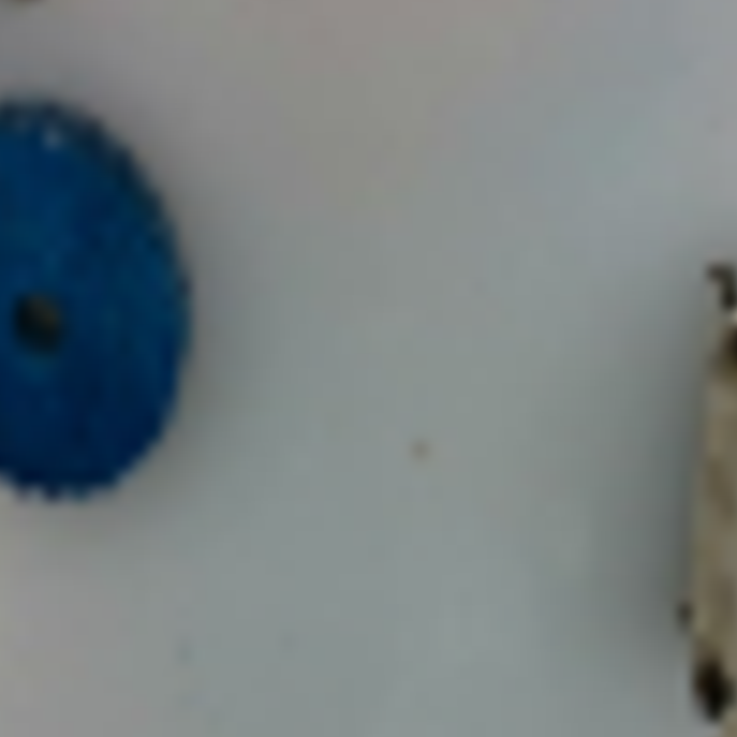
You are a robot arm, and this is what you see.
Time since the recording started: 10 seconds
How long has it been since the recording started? It has been 10 seconds since the recording started.
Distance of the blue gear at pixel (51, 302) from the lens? About 31.6 centimetres.
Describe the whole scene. The photo is a blurry view of a mostly empty, pale grey surface. A rounded object is partly cut off at the left edge, and a tan or beige object with dark spots is partly visible at the right edge. There are a few faint specks on the surface between them.
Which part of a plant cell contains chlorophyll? The chloroplasts
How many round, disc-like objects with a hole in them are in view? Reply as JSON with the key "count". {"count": 1}
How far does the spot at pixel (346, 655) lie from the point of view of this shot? About 34.0 centimetres.
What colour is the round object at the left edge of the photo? The round object at the left edge is blue.
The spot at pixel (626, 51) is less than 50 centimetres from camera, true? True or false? True.
